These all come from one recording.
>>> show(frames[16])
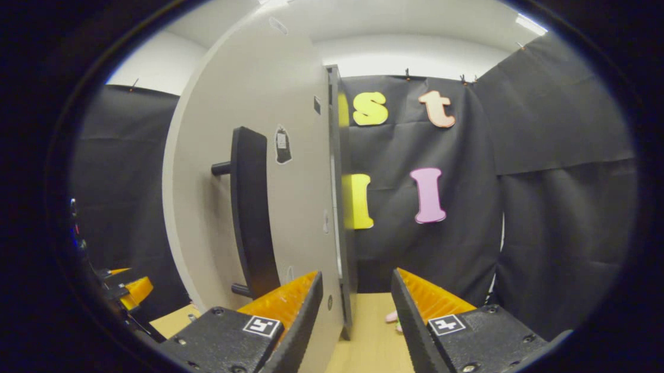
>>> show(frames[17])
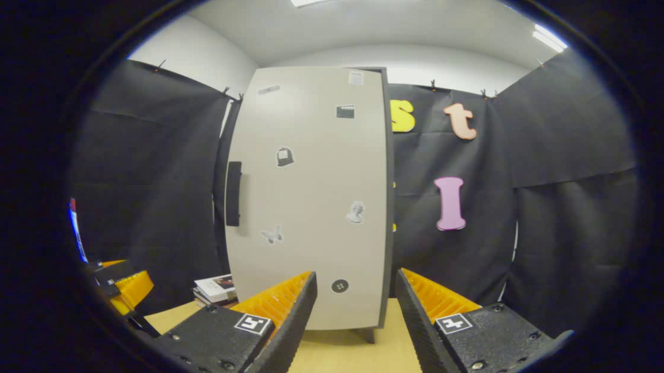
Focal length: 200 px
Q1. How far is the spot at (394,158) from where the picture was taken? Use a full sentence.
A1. The spot at (394,158) is at a depth of 94.7 centimeters.

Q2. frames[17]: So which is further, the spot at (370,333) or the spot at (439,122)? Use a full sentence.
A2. Of the pair the spot at (370,333) and the spot at (439,122), the one farther out is the spot at (439,122).

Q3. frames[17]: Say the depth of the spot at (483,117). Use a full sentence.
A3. The range from the camera to the spot at (483,117) is 79.3 centimeters.

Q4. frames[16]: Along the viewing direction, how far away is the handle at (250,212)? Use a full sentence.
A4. The handle at (250,212) appears at a camera distance of 13.9 centimeters.

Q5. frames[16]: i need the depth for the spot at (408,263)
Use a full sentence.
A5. From the lens, the spot at (408,263) is about 83.0 centimeters away.

